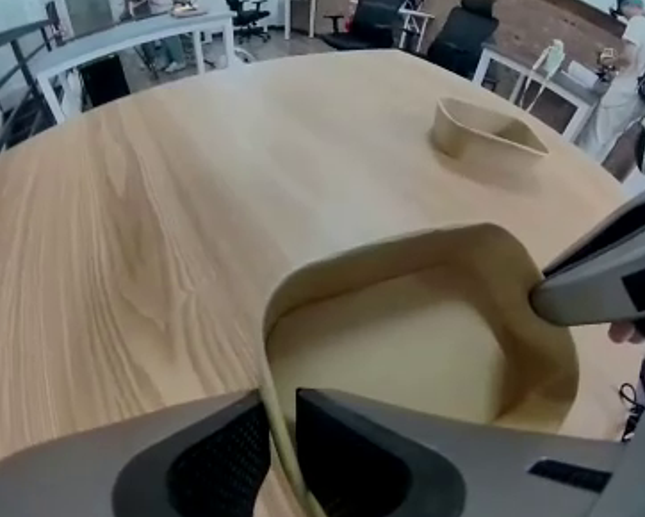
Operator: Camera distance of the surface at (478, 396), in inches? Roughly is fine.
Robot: 6in.
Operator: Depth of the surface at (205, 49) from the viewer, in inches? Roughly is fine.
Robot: 113in.
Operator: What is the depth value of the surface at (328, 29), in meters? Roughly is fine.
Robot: 3.26m.
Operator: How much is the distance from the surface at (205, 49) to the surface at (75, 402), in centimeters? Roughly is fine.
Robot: 428cm.
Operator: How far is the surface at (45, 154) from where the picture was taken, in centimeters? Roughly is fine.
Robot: 26cm.
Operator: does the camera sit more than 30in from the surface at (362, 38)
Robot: Yes.
